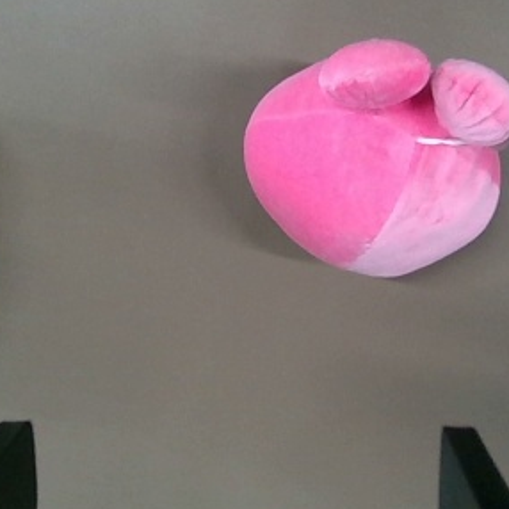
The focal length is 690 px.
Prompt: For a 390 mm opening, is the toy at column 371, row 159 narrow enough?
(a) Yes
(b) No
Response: (a)

